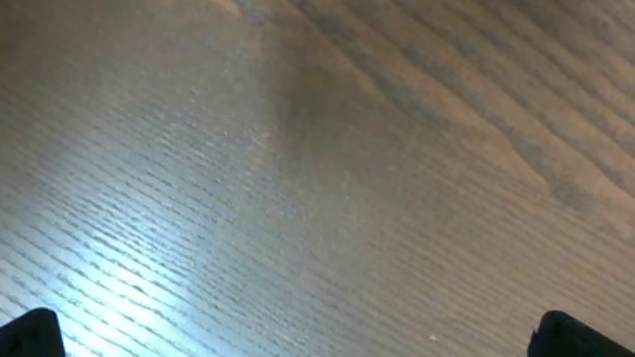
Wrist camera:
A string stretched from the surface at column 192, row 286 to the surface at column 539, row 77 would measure 183 millimeters.
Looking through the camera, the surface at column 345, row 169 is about 244 millimeters away.
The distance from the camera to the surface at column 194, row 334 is 245 millimeters.
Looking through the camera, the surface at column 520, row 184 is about 252 millimeters away.
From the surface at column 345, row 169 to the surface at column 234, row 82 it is 63 millimeters.
